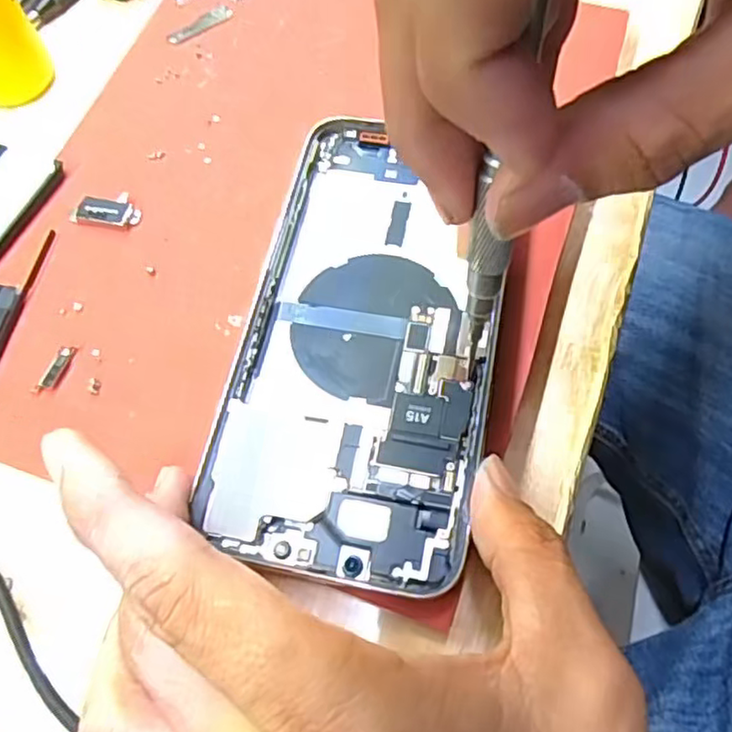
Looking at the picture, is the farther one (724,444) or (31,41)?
(724,444)

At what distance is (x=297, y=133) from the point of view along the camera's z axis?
0.25m

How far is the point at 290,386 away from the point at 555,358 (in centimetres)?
8.6

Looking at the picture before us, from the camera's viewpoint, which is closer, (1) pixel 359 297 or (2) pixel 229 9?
(1) pixel 359 297

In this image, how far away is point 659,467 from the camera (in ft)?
1.32

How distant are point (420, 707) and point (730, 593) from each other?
0.29 m

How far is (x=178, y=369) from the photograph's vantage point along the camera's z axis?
0.21 metres

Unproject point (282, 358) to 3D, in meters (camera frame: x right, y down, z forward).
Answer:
(-0.026, -0.003, 0.205)

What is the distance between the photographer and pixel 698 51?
4.29 inches

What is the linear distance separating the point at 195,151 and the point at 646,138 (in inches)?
7.22

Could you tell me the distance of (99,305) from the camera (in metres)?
0.22

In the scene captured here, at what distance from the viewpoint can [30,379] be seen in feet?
0.70

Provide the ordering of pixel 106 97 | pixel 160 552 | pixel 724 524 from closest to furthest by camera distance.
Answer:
pixel 160 552
pixel 106 97
pixel 724 524

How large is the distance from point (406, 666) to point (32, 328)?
0.17m

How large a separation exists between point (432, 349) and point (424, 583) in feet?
0.22

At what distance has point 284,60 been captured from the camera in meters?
0.27

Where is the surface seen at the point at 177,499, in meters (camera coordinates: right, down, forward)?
(-0.051, 0.036, 0.176)

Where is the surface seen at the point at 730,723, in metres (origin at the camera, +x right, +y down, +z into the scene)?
(0.157, 0.154, 0.282)

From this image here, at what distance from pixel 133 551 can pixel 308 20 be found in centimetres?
23.6

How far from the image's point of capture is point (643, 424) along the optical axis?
40.7 cm

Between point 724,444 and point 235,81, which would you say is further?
point 724,444

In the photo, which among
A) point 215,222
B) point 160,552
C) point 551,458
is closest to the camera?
point 160,552

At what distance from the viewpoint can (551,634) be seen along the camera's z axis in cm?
13.9
